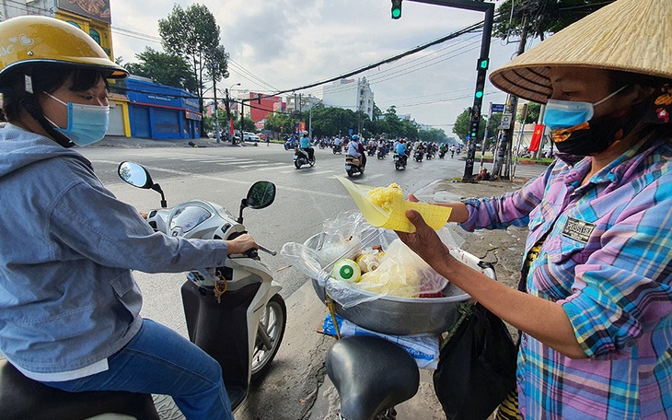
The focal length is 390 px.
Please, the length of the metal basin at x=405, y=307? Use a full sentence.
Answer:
At its longest, the metal basin at x=405, y=307 measures roughly 15.9 inches.
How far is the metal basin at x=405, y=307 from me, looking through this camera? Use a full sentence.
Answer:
The estimated depth of the metal basin at x=405, y=307 from the camera is 34.2 inches.
